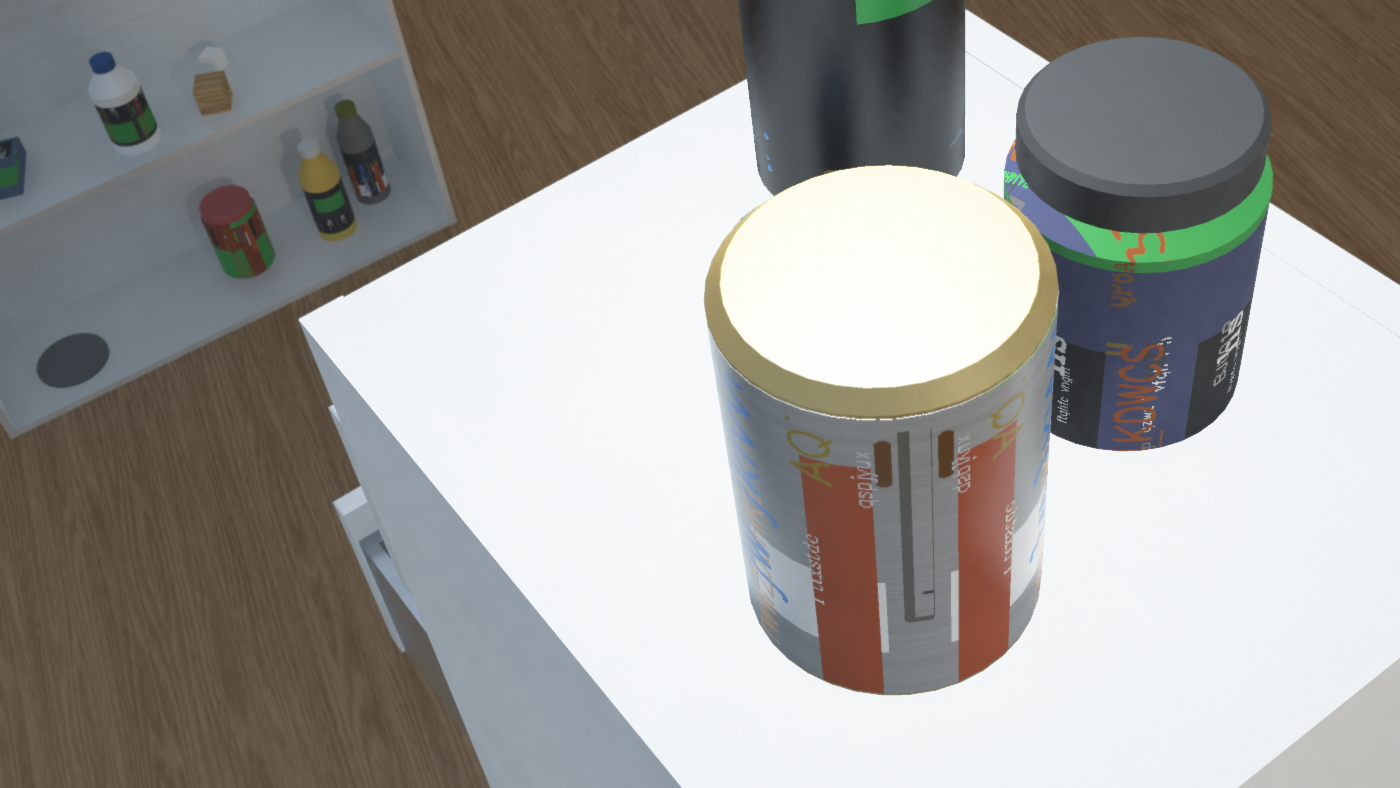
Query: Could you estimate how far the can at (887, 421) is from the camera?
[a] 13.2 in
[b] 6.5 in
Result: a
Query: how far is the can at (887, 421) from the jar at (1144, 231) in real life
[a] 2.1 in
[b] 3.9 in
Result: b
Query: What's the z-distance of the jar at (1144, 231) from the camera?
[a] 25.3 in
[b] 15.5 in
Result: b
